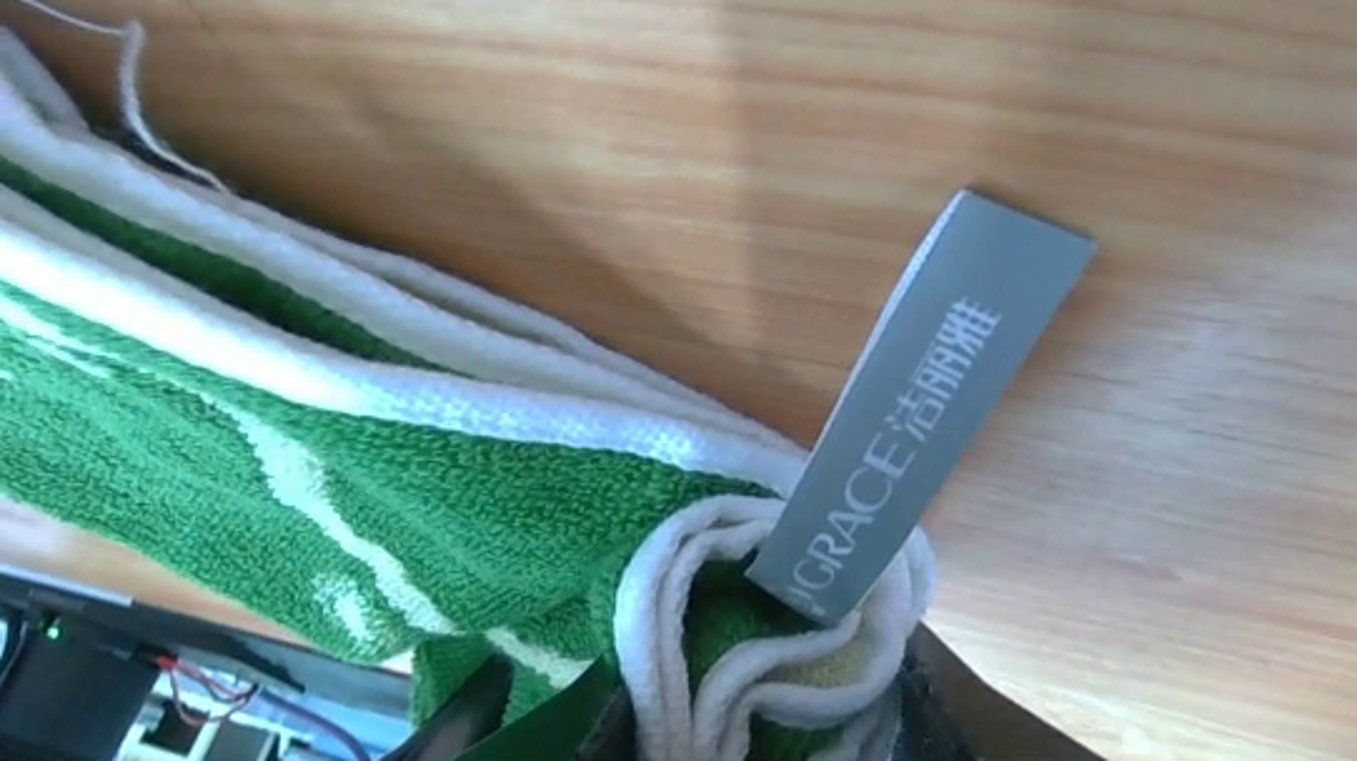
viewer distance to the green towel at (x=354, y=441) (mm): 108
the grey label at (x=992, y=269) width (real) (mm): 14
